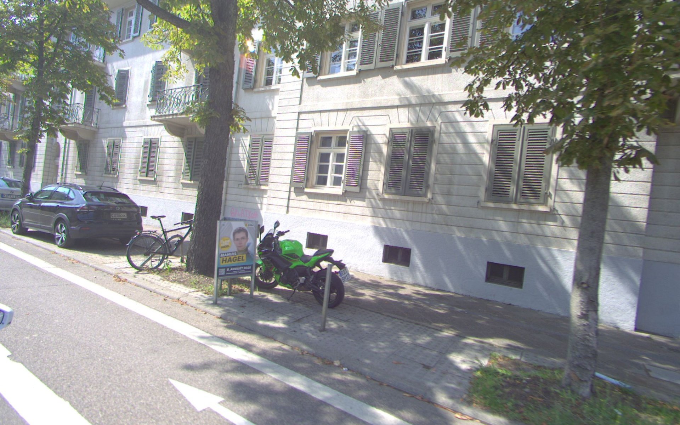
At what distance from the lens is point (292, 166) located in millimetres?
11028

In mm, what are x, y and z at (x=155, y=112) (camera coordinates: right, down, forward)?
(-8385, -4762, 15729)

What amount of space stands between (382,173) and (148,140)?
11.9 m

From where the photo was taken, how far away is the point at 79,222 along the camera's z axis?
325 inches

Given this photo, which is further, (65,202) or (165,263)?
(65,202)

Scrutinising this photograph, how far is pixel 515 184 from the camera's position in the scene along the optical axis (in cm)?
762

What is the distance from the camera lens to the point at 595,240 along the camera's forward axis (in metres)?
3.51

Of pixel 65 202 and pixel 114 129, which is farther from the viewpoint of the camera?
pixel 114 129

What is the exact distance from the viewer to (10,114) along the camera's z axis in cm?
2487

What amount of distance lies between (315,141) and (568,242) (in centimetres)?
703

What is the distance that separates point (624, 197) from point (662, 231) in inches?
35.0

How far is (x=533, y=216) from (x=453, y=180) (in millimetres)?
1869

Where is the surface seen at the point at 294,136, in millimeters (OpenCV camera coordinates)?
(-1498, -2606, 11025)

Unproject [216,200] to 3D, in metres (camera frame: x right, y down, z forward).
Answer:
(-2.39, -0.39, 6.66)

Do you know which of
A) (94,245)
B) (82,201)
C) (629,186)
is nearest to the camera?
(629,186)

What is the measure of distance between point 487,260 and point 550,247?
4.09 feet

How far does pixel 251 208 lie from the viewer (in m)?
12.2

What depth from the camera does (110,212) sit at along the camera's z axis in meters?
8.68

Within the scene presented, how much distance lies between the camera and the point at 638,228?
6.53 m

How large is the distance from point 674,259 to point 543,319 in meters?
2.57

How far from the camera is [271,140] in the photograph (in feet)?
39.1

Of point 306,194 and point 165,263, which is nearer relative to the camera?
point 165,263

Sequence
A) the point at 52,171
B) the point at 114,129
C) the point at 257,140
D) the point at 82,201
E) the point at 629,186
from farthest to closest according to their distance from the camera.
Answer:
the point at 52,171 > the point at 114,129 > the point at 257,140 > the point at 82,201 > the point at 629,186
